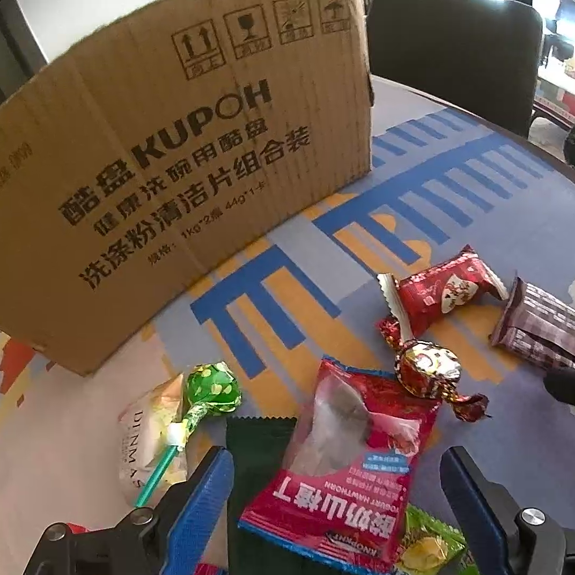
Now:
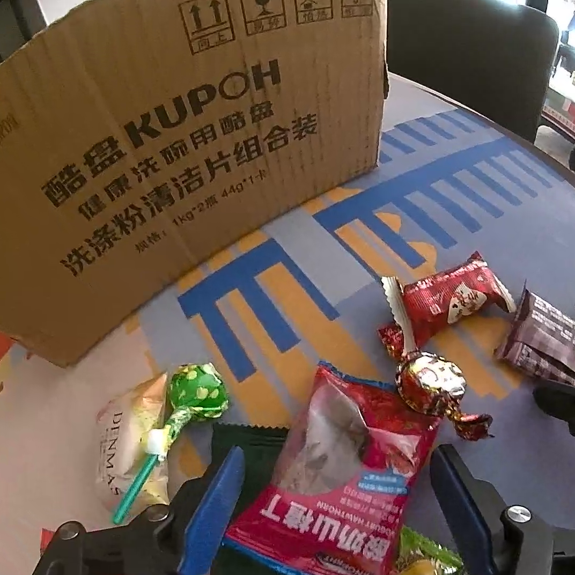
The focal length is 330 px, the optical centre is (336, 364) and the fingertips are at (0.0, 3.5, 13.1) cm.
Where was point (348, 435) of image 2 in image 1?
[352, 421]
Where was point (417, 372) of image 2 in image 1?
[413, 358]
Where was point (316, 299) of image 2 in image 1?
[319, 299]
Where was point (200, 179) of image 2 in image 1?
[205, 194]
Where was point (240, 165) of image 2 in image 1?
[240, 179]
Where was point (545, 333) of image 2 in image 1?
[538, 317]
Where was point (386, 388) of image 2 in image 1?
[387, 376]
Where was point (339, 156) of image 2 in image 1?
[333, 163]
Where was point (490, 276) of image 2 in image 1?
[481, 266]
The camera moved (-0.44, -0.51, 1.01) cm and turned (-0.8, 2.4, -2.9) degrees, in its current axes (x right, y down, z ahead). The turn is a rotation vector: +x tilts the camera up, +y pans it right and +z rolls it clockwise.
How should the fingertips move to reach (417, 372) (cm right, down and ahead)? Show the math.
In image 1: (413, 358)
Lens distortion: small
With the camera's turn undone = (413, 358) rotated by (0.8, -2.4, 2.9) degrees = (399, 357)
Parallax in x = 399 - 417 = -18 px
Pixels from centre = 399 - 336 = 63 px
Depth = (focal length · move right - pixels from centre · move ahead) / parallax = (330 · (-0.44) - 63 · 1.01) / (-18) = (-145.2 - 63.63) / (-18) = -208.83 / (-18) = 11.6 cm
Right of the camera = (x - centre x) · depth / focal length = (417 - 336) · 11.6 / 330 = 2.8 cm
Down from the camera = (y - centre y) · depth / focal length = (372 - 364) · 11.6 / 330 = 0.3 cm
From the fingertips = (right, down, depth) - fingertips = (2.8, 0.3, 11.6) - (0.0, 3.5, 13.1) = (2.8, -3.2, -1.5) cm
Between the fingers? no
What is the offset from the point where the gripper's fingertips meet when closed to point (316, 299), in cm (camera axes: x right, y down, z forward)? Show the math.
In image 1: (319, 299)
Lens distortion: small
With the camera's turn undone = (319, 299) rotated by (0.8, -2.4, 2.9) degrees = (308, 293)
Parallax in x = 308 - 316 = -8 px, too small to triangulate
Depth by eye ≈ 15.2 cm
Right of the camera = (x - centre x) · depth / focal length = (316 - 336) · 15.2 / 330 = -0.9 cm
Down from the camera = (y - centre y) · depth / focal length = (299 - 364) · 15.2 / 330 = -3.0 cm
From the fingertips = (right, down, depth) - fingertips = (-0.9, -3.0, 15.2) - (0.0, 3.5, 13.1) = (-0.9, -6.5, 2.1) cm
Between the fingers? no
